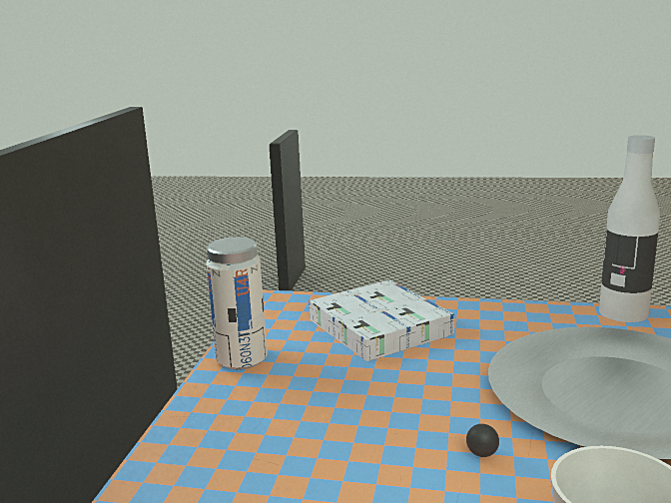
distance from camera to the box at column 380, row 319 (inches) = 35.3
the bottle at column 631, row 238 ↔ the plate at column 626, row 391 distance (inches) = 8.5
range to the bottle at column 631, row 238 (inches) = 35.4
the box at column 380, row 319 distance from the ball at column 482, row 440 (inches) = 10.4
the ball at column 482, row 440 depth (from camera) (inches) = 25.9
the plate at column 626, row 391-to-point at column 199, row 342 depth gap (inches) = 81.8
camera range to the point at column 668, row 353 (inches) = 32.6
